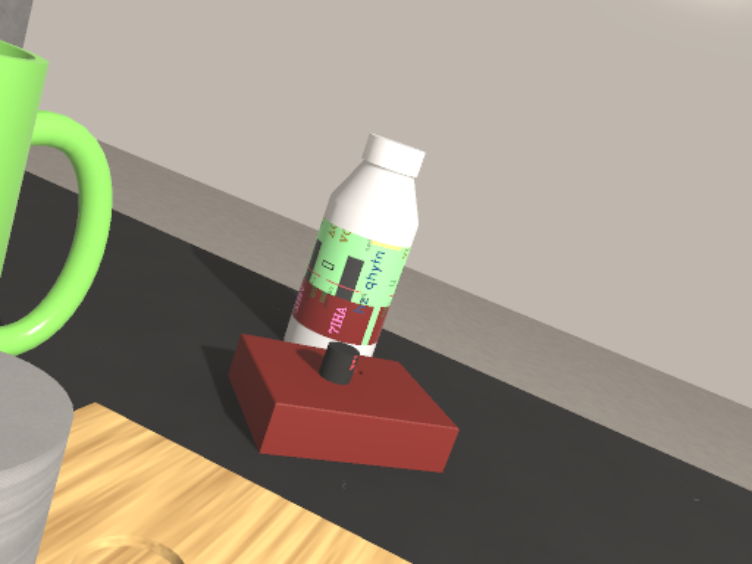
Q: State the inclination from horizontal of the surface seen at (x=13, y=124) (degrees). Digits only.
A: 90
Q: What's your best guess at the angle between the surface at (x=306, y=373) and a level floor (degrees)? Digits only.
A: 0
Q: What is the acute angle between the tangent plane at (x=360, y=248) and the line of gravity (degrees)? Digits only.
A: 0
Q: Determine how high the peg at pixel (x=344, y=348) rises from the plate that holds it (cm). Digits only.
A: 1.3
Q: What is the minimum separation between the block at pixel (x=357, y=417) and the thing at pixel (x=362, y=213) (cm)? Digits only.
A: 2.7
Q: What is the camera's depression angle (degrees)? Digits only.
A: 13
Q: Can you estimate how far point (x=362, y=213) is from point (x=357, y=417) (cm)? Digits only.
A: 11.5
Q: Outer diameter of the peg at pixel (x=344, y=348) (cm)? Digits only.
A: 1.4
